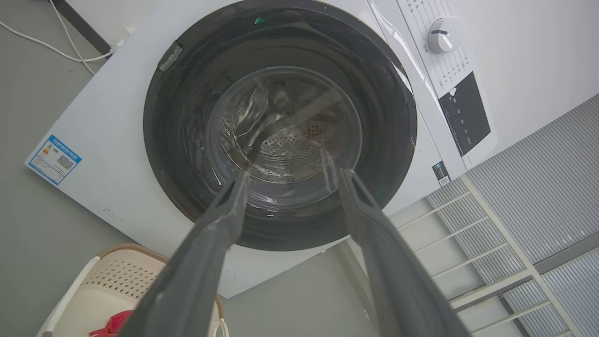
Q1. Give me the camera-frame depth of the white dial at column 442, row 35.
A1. About 36.5 centimeters

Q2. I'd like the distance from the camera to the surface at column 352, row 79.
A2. About 38.5 centimeters

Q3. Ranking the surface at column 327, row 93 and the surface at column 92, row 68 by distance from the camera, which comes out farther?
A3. The surface at column 92, row 68

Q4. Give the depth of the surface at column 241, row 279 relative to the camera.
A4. About 64.9 centimeters

